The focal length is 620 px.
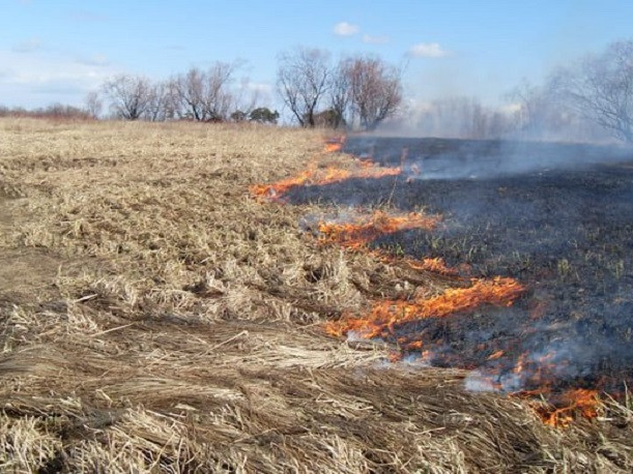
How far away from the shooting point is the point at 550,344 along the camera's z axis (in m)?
4.52

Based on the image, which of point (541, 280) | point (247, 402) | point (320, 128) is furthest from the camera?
point (320, 128)

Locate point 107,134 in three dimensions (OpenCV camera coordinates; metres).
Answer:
(-8.42, -4.15, 24.69)

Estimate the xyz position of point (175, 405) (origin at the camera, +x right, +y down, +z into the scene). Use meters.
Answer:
(-0.84, 1.01, 3.68)

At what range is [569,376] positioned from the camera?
410cm

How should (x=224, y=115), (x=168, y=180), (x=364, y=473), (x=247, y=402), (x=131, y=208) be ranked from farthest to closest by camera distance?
(x=224, y=115)
(x=168, y=180)
(x=131, y=208)
(x=247, y=402)
(x=364, y=473)

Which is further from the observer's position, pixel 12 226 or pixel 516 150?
pixel 516 150

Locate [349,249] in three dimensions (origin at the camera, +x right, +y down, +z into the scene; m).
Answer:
(0.40, 0.16, 7.57)

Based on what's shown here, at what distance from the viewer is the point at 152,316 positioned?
519 centimetres

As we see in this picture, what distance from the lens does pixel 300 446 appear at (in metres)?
3.24

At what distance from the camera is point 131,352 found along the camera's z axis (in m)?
4.51

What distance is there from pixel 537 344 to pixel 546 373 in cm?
41

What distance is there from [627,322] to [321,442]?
274cm

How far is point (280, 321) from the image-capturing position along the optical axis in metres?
5.21

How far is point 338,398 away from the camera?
3.82m

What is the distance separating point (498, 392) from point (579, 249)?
3465mm

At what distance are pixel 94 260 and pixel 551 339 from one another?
16.0 feet

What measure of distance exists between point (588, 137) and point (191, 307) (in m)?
19.9

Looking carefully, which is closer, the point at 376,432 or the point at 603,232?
the point at 376,432

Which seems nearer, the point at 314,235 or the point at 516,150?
the point at 314,235

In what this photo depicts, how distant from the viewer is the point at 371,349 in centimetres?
471

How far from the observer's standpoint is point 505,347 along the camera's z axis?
181 inches

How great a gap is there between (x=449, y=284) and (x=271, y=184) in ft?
22.4
